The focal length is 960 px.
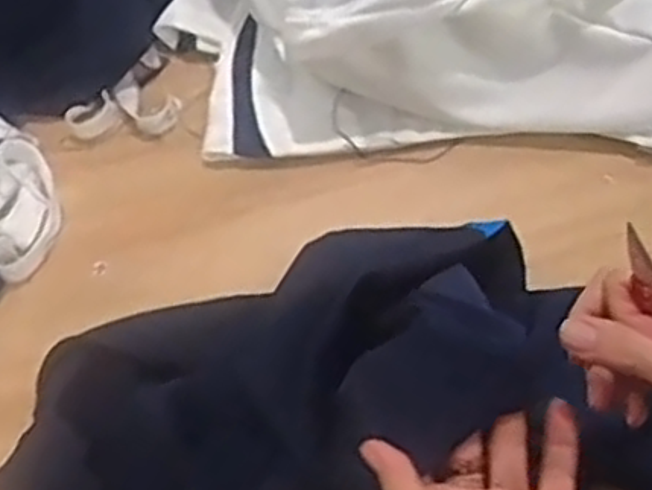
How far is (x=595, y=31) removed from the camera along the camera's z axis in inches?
25.18

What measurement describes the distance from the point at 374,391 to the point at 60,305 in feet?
0.941

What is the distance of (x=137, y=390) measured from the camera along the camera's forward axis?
0.580 metres

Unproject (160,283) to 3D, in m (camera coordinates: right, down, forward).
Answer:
(-0.109, 0.024, 0.663)

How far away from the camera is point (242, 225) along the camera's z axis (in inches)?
26.45

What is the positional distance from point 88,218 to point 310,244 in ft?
0.521

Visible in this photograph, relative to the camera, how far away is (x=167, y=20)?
0.737m

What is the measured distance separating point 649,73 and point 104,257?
1.296 feet

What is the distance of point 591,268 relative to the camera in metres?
0.633

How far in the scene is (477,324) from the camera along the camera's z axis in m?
0.450

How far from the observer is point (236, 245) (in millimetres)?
667

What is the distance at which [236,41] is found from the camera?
72.5cm

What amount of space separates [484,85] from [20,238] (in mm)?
330

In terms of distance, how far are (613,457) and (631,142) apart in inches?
8.84

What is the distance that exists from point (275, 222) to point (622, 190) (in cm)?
24.1

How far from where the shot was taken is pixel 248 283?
650 millimetres

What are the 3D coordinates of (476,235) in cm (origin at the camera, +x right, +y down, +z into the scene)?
(9.5, -0.6, 60.0)

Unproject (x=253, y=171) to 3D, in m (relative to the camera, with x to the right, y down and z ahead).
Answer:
(-0.050, -0.053, 0.685)
